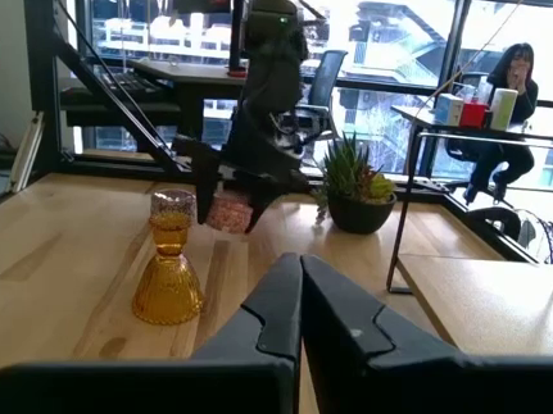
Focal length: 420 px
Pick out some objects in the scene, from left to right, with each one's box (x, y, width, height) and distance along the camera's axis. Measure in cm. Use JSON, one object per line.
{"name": "amber glass vase", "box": [132, 190, 71, 136], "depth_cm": 38.5}
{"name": "black office chair", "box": [294, 50, 54, 90], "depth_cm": 321.6}
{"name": "potted succulent plant", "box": [314, 135, 81, 100], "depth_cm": 59.4}
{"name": "red container", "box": [459, 103, 29, 25], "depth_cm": 226.8}

